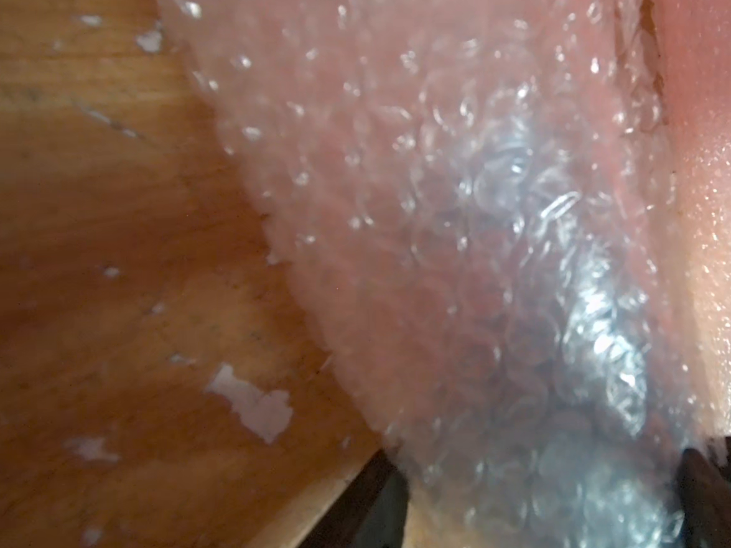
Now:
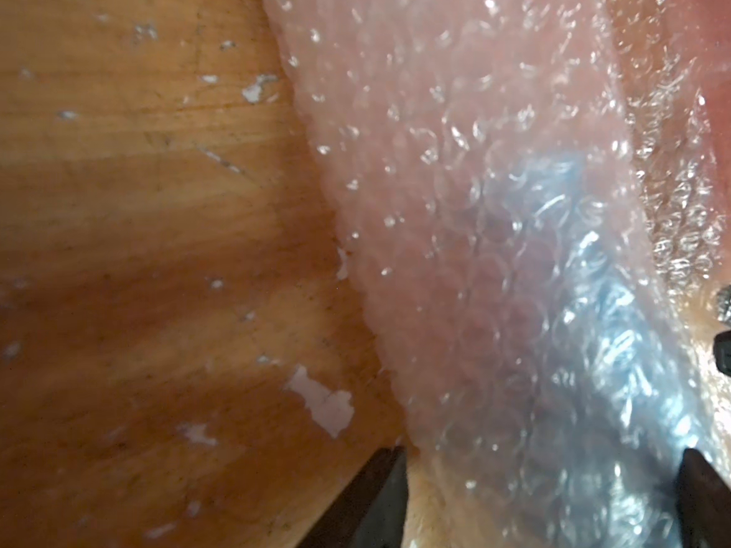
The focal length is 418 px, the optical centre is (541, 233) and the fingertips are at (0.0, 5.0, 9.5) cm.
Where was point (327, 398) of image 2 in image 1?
[259, 399]
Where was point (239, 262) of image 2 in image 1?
[141, 245]
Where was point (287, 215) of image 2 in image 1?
[201, 189]
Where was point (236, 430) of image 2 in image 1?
[144, 443]
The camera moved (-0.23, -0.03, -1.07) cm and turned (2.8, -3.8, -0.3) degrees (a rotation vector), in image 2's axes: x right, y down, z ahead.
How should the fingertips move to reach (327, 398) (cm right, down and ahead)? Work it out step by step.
In image 1: (259, 399)
Lens distortion: small
Without the rotation = (259, 399) rotated by (-2.8, 3.8, 0.3) degrees = (292, 414)
Parallax in x = 292 - 327 = -35 px
Pixels from centre = 292 - 541 = -249 px
Depth = (focal length * move right - pixels from centre * move ahead) / parallax = (418 * (-0.23) - (-249) * (-1.07)) / (-35) = (-96.14 - 266.43) / (-35) = -362.57 / (-35) = 10.4 cm
Right of the camera: about -5.4 cm
Down from the camera: about 3.8 cm
From the fingertips = (right, down, depth) - fingertips = (-5.4, 3.8, 10.4) - (0.0, 5.0, 9.5) = (-5.4, -1.2, 0.9) cm
Is that point where the fingertips would close? no
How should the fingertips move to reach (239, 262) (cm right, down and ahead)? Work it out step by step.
In image 1: (141, 245)
Lens distortion: small
Without the rotation = (141, 245) rotated by (-2.8, 3.8, 0.3) degrees = (190, 262)
Parallax in x = 190 - 239 = -49 px
Pixels from centre = 190 - 541 = -351 px
Depth = (focal length * move right - pixels from centre * move ahead) / parallax = (418 * (-0.23) - (-351) * (-1.07)) / (-49) = (-96.14 - 375.57) / (-49) = -471.71 / (-49) = 9.6 cm
Right of the camera = (x - centre x) * depth / focal length = (239 - 541) * 9.6 / 418 = -6.9 cm
Down from the camera = (y - centre y) * depth / focal length = (262 - 233) * 9.6 / 418 = 0.7 cm
From the fingertips = (right, down, depth) - fingertips = (-6.9, 0.7, 9.6) - (0.0, 5.0, 9.5) = (-6.9, -4.3, 0.1) cm
Is that point where the fingertips would close? no
